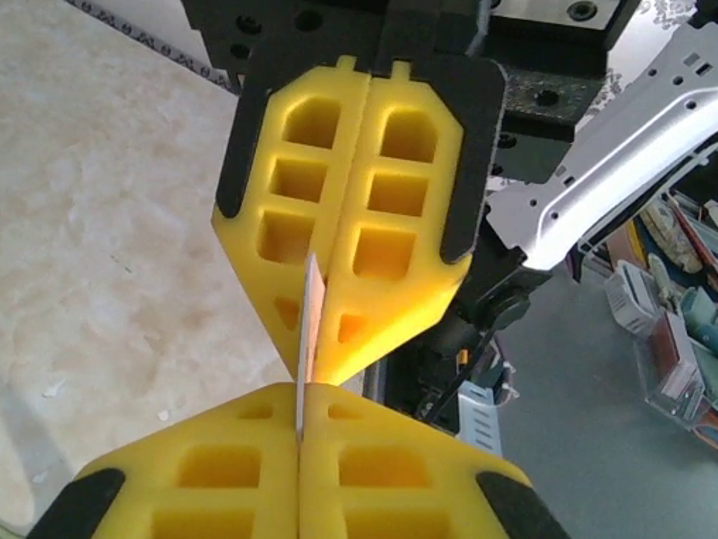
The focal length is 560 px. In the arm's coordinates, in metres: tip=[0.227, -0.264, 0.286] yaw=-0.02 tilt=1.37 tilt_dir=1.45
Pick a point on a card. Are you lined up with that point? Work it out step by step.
Card: at (307, 334)
Spot straight below the gripper: below the picture
Gap right in the picture ≈ -0.004 m
Gap up in the picture ≈ 0.007 m
Picture right, in the arm's axes = (cos(yaw), sin(yaw)) = (cos(-0.02), sin(-0.02)) = (1.000, -0.020)
Picture up, in the arm's axes = (-sin(yaw), cos(yaw)) = (0.020, 1.000)
Move = gap right · picture right + gap up · picture up = -0.004 · (1.000, -0.020) + 0.007 · (0.020, 1.000) = (-0.004, 0.007) m
Target = tip + move = (0.227, -0.264) + (-0.004, 0.007) = (0.223, -0.257) m
Distance to move = √((-0.004)² + 0.007²) = 0.008 m
Lined up (within 0.02 m)? 0.008 < 0.02, so yes
